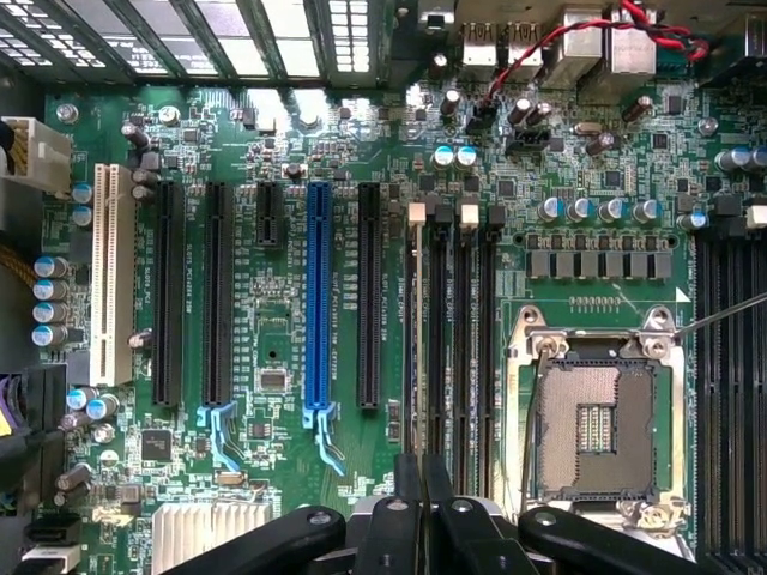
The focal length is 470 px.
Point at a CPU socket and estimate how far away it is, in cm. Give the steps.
Position in the image: (596, 428)
Endpoints: (593, 500), (595, 361)
Size in pixels = sqrt((595 - 593)^2 + (500 - 361)^2) = 139 px
Actual size ≈ 5.8 cm
Depth = focal length * actual size / size in pixels = 470 * 5.8 / 139 = 19.6 cm
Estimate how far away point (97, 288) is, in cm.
18.0
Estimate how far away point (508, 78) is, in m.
0.197
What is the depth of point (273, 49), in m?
0.171
